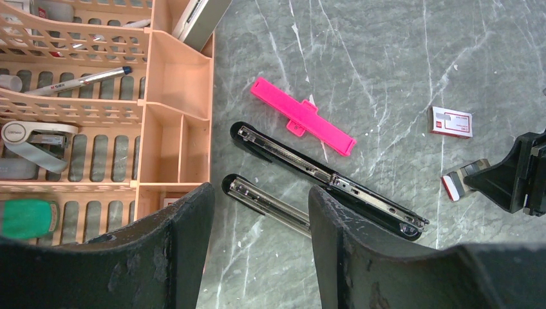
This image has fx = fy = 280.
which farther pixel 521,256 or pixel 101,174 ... pixel 101,174
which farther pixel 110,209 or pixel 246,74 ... pixel 246,74
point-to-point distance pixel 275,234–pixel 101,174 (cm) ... 22.4
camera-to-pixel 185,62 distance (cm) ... 34.4
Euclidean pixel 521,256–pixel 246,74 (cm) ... 38.5
